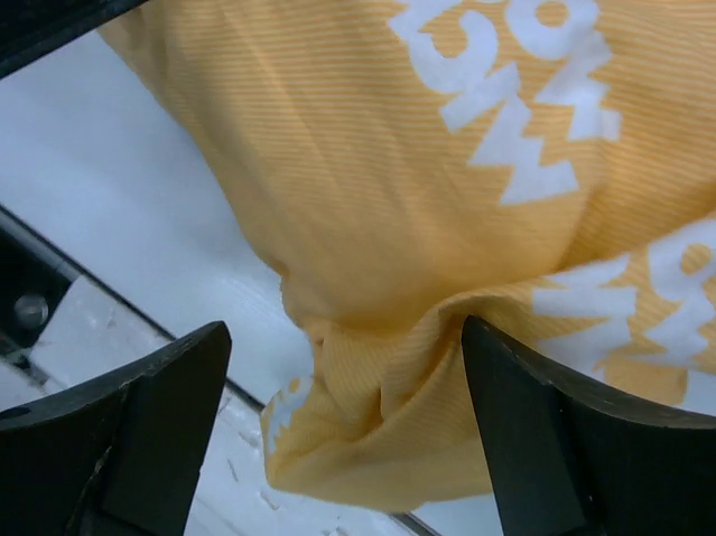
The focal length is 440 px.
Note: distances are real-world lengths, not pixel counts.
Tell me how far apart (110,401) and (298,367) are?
25.3 cm

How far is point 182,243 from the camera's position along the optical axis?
0.346m

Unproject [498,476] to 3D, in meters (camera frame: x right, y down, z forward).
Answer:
(0.036, 0.054, 0.114)

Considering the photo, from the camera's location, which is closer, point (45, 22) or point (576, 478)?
point (576, 478)

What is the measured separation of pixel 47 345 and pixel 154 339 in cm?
9.4

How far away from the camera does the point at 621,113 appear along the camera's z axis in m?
0.136

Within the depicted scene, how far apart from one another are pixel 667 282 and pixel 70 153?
411 mm

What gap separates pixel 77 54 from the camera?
1.196 feet

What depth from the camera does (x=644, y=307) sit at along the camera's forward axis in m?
0.127

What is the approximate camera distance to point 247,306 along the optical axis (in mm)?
337

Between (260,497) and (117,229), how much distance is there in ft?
0.774

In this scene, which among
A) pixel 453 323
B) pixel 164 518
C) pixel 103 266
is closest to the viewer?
pixel 164 518

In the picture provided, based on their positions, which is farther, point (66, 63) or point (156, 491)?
point (66, 63)

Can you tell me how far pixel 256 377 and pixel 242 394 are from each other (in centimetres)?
1.7

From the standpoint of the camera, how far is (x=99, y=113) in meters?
0.359

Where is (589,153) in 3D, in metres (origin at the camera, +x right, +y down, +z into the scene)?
(0.071, -0.035, 0.135)

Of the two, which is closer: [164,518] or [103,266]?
[164,518]

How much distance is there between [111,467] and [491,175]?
12.4 cm

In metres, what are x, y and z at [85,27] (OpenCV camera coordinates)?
(-0.086, -0.076, 0.141)

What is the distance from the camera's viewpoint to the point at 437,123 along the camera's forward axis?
140 millimetres

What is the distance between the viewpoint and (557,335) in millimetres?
133

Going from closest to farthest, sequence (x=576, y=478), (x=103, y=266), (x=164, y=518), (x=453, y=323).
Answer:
(x=576, y=478) → (x=164, y=518) → (x=453, y=323) → (x=103, y=266)

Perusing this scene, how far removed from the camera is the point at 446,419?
0.506 ft
